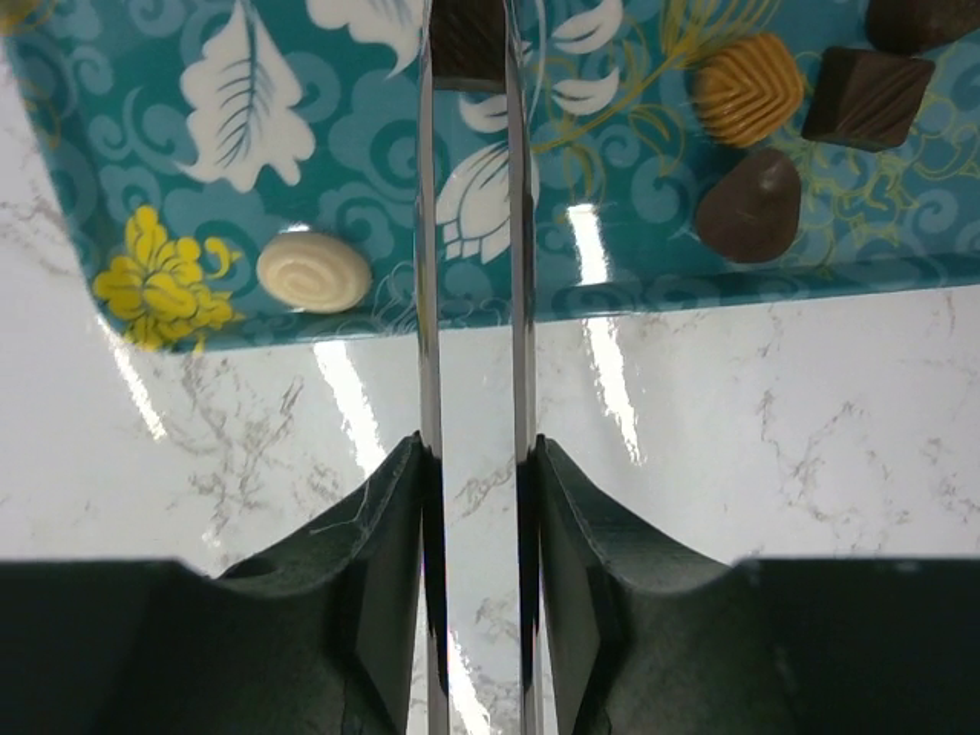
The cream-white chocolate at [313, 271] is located 10 cm from the end effector's fingertips.
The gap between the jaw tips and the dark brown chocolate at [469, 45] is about 10 cm.
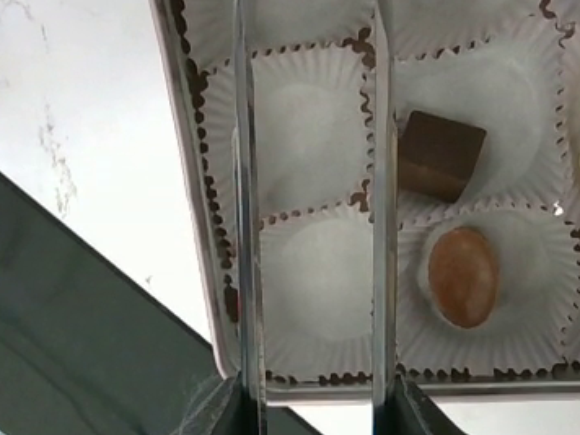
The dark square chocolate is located 10 cm from the end effector's fingertips.
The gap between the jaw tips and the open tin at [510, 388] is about 9 cm.
